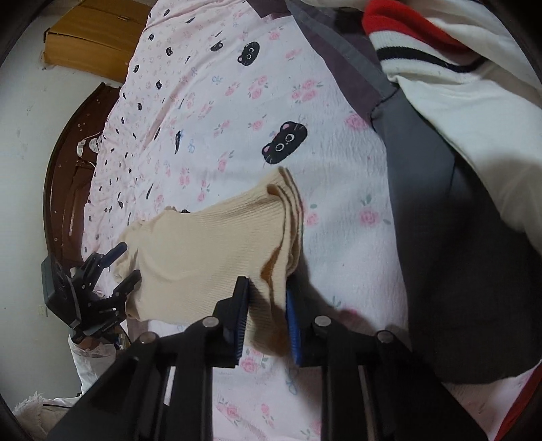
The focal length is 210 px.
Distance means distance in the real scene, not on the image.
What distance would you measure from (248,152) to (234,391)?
7.16 inches

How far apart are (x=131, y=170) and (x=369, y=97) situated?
69.7 cm

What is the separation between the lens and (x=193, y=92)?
25.2 centimetres

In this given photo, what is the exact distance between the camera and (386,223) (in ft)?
0.275

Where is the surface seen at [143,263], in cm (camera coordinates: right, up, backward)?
(-16.9, -4.9, -25.1)

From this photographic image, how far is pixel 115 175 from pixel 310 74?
1076 mm

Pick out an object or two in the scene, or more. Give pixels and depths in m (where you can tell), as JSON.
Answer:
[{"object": "dark wooden headboard", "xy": [64, 190]}, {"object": "wooden cabinet", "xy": [91, 37]}, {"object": "beige garment", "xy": [210, 251], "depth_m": 0.157}]

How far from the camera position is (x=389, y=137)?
0.062 meters

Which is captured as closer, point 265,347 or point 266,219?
point 265,347

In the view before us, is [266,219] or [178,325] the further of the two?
[178,325]

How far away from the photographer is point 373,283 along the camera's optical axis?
0.278ft

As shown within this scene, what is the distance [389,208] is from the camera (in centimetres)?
8.3

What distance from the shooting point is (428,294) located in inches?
1.94

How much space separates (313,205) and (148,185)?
0.343 m

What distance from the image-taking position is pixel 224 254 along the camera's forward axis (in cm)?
14.6

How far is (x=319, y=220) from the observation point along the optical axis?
106 millimetres

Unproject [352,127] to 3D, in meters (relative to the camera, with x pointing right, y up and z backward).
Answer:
(0.047, 0.054, -0.096)

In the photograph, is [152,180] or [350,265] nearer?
[350,265]
